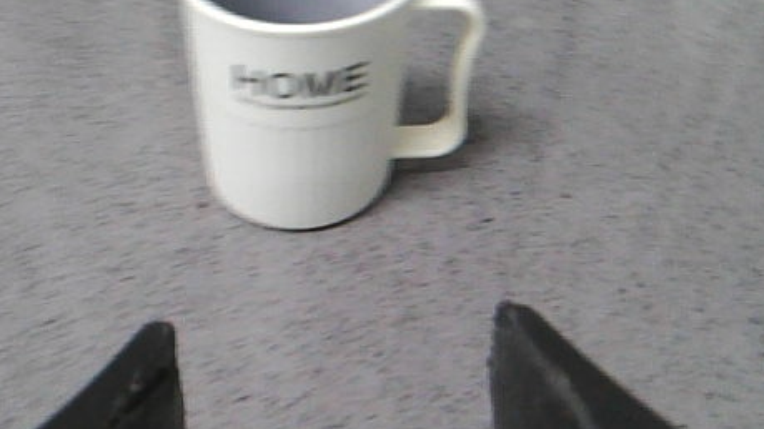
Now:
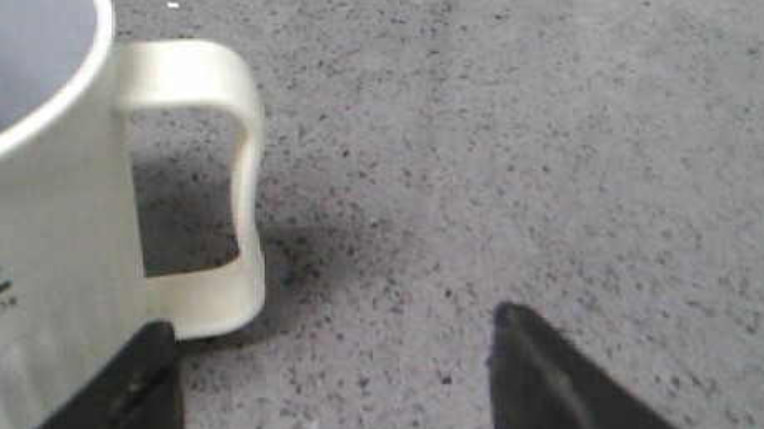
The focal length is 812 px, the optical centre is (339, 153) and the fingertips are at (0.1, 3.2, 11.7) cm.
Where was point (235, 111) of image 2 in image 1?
[471, 15]
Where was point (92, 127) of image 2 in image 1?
[399, 21]
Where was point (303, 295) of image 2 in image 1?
[477, 149]
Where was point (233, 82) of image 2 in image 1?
[474, 1]
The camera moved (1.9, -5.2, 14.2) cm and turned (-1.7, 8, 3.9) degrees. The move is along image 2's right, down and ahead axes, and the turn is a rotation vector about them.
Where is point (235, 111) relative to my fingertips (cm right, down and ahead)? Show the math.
Match in image 1: (471, 15)
Lens distortion: small
With the camera's turn undone = (471, 15) rotated by (1.7, -8, -3.9) degrees = (347, -13)
Parallax in y = -13 − 111 = -124 px
Pixels from centre = -13 − 153 = -166 px
Depth = (focal length × move down − pixels from centre × move ahead) / parallax = (812 × (-5.2) − (-166) × 14.2) / (-124) = (-4222.4 − (-2357.2)) / (-124) = -1865.2 / (-124) = 15.0 cm
Right of the camera = (x − centre x) × depth / focal length = (235 − 339) × 15.0 / 812 = -1.9 cm
Down from the camera = (y − centre y) × depth / focal length = (111 − 153) × 15.0 / 812 = -0.8 cm
From the fingertips = (right, down, depth) − fingertips = (-1.9, -0.8, 15.0) − (0.1, 3.2, 11.7) = (-2.0, -4.0, 3.3) cm
If I closed now, would that point be between the fingertips? no
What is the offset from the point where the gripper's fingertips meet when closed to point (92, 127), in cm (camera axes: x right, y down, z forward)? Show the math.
Match in image 1: (399, 21)
Lens distortion: small
With the camera's turn undone = (399, 21) rotated by (1.7, -8, -3.9) degrees = (276, -4)
Parallax in x = 276 − 92 = 184 px
Pixels from centre = 276 − 339 = -63 px
Depth = (focal length × move right − pixels from centre × move ahead) / parallax = (812 × 1.9 − (-63) × 14.2) / 184 = (1542.8 − (-894.6)) / 184 = 2437.4 / 184 = 13.2 cm
Right of the camera = (x − centre x) × depth / focal length = (92 − 339) × 13.2 / 812 = -4.0 cm
Down from the camera = (y − centre y) × depth / focal length = (127 − 153) × 13.2 / 812 = -0.4 cm
From the fingertips = (right, down, depth) − fingertips = (-4.0, -0.4, 13.2) − (0.1, 3.2, 11.7) = (-4.1, -3.6, 1.5) cm
If I closed now, would that point be between the fingertips? no
